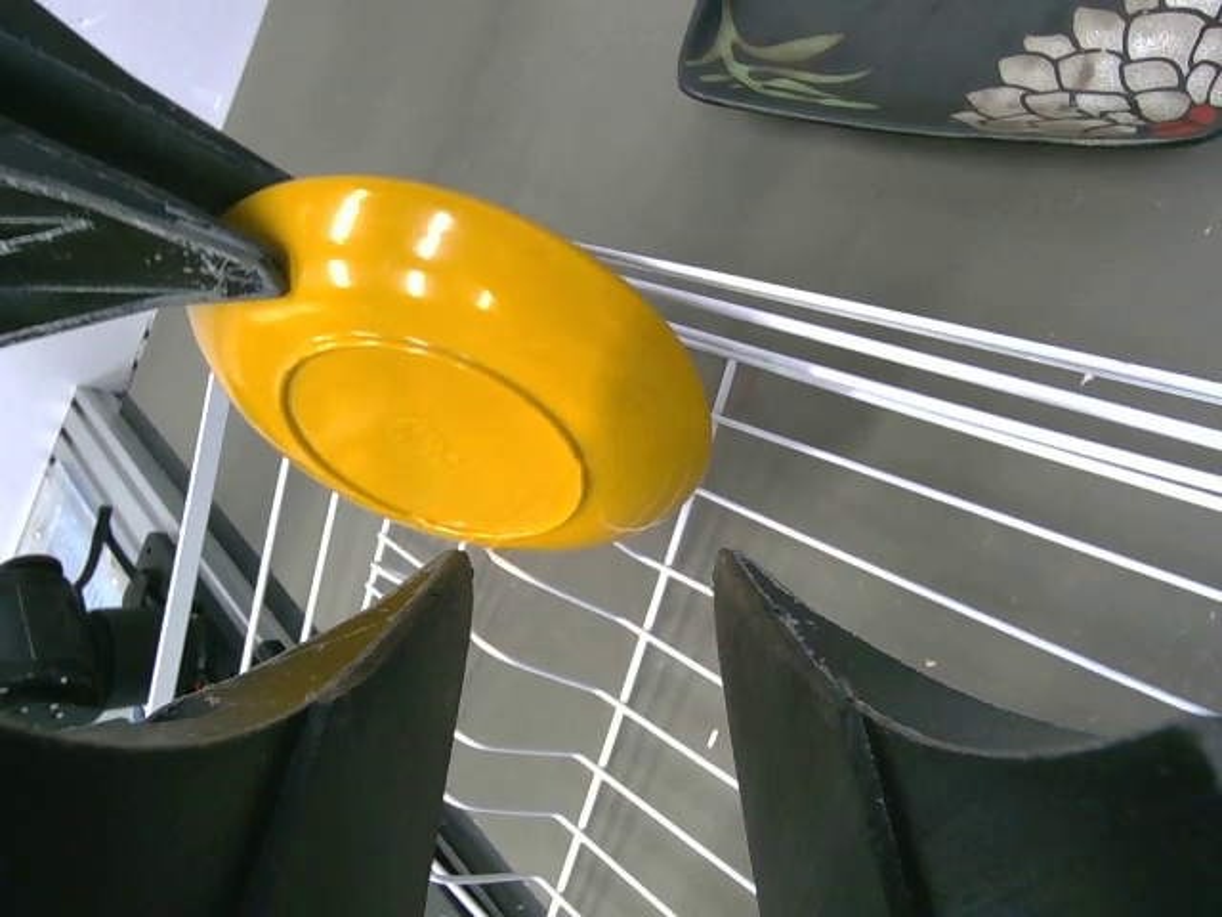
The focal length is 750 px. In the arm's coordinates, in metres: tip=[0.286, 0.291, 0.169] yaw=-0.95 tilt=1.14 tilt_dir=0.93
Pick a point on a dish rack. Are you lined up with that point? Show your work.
Dish rack: at (1041, 476)
Spot straight below the gripper: (825, 579)
Gap right in the image ≈ 0.073 m
Gap up in the image ≈ 0.031 m
Image right, in the arm's axes = (cos(yaw), sin(yaw)) = (cos(-0.95), sin(-0.95)) = (0.582, -0.813)
Image up, in the arm's axes = (-sin(yaw), cos(yaw)) = (0.813, 0.582)
Move = gap right × image right + gap up × image up = 0.073 × (0.582, -0.813) + 0.031 × (0.813, 0.582) = (0.068, -0.041) m
New position = tip + move = (0.286, 0.291) + (0.068, -0.041) = (0.354, 0.250) m
Distance to move = √(0.068² + (-0.041)²) = 0.079 m
Lined up (within 0.02 m)? 0.079 ≥ 0.02, so no
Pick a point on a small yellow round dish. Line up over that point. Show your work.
Small yellow round dish: at (451, 363)
Spot straight below the gripper: (825, 579)
Gap right in the image ≈ -0.036 m
Gap up in the image ≈ 0.046 m
Image right, in the arm's axes = (cos(yaw), sin(yaw)) = (cos(-0.95), sin(-0.95)) = (0.582, -0.813)
Image up, in the arm's axes = (-sin(yaw), cos(yaw)) = (0.813, 0.582)
Move = gap right × image right + gap up × image up = -0.036 × (0.582, -0.813) + 0.046 × (0.813, 0.582) = (0.016, 0.056) m
New position = tip + move = (0.286, 0.291) + (0.016, 0.056) = (0.302, 0.347) m
Distance to move = √(0.016² + 0.056²) = 0.058 m
Already lined up (within 0.02 m)? 0.058 ≥ 0.02, so no
